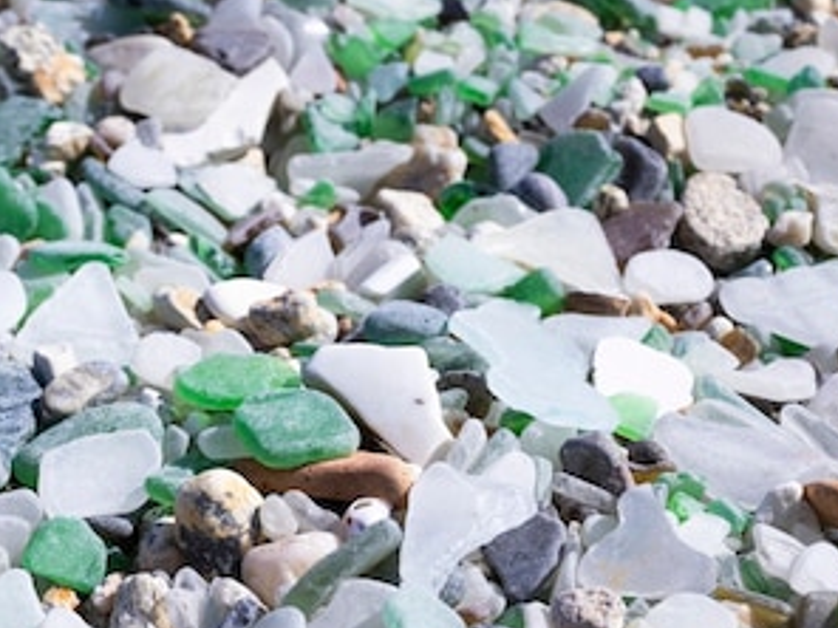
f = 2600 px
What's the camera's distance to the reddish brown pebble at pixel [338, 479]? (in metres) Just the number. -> 0.360
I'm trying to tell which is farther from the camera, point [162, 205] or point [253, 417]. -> point [162, 205]
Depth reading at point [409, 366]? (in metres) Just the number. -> 0.371
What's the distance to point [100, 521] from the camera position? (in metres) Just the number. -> 0.363
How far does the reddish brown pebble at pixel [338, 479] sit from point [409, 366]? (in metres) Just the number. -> 0.023
